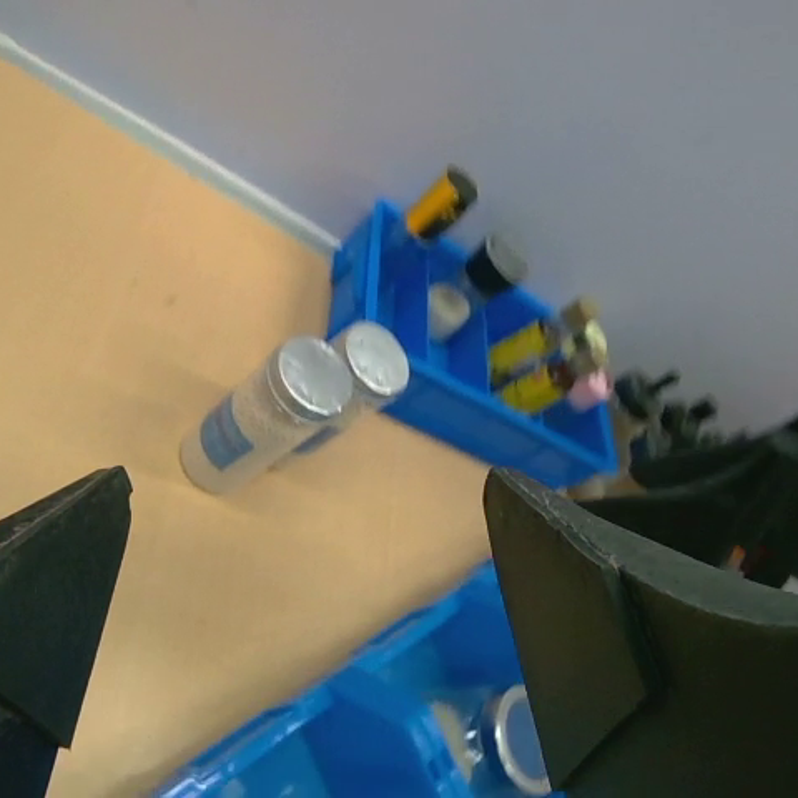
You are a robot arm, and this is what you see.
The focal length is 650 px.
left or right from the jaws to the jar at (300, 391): left
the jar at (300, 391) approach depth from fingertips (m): 0.18
